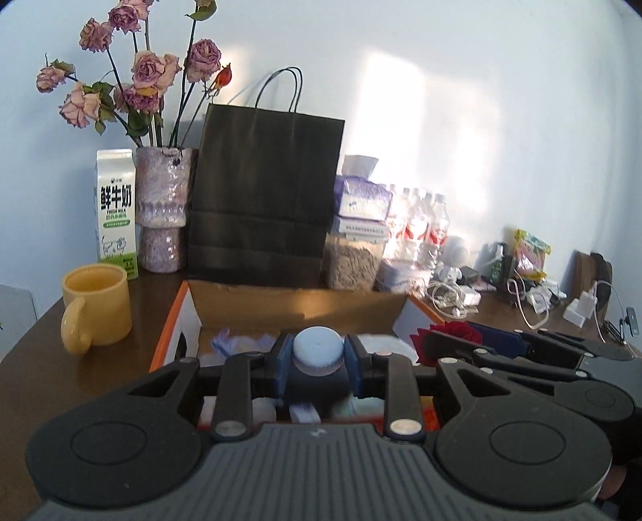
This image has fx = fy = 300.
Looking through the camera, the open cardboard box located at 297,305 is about 0.408 metres away.
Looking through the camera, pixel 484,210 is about 0.744 metres away.
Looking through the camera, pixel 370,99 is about 0.588 metres away.
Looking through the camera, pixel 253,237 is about 0.540 metres away.
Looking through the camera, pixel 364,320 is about 0.446 metres away.
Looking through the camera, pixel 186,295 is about 0.340 metres away.
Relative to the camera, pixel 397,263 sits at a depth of 0.632 metres.
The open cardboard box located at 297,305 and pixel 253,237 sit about 0.192 metres from each other.
